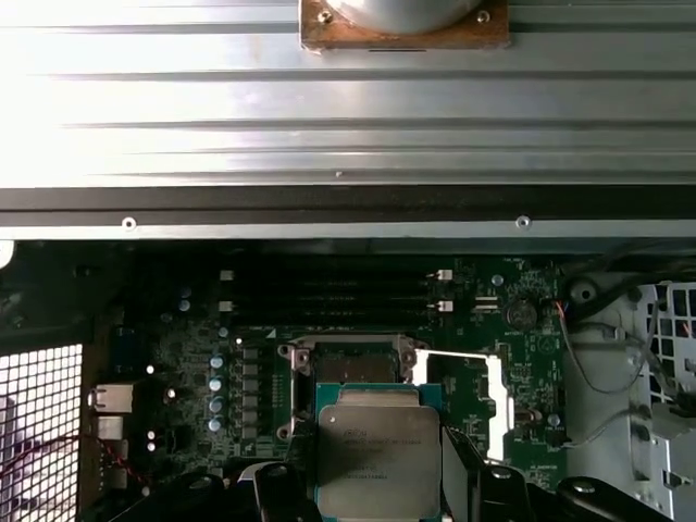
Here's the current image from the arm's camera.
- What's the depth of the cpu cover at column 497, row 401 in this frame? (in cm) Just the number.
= 24.2
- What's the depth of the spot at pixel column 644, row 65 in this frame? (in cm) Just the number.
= 33.1
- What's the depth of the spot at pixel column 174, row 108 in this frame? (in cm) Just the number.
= 32.9
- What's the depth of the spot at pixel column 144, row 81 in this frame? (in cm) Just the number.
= 33.1
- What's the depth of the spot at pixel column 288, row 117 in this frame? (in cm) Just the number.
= 32.8
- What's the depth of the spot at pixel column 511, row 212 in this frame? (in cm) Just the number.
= 14.9
